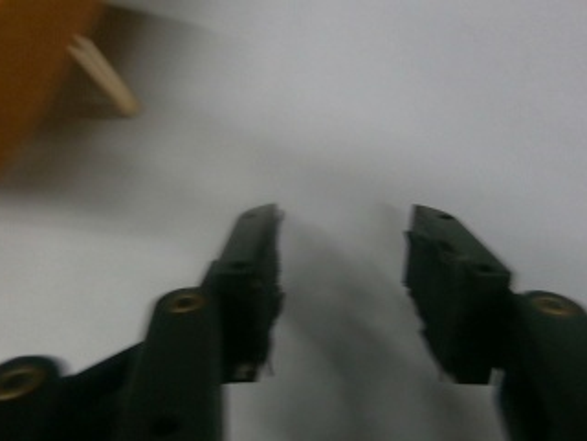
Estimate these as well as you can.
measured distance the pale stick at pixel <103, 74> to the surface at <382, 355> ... 12.6cm
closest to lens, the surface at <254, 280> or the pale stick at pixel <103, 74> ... The surface at <254, 280>
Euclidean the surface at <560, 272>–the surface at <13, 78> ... 14.9cm
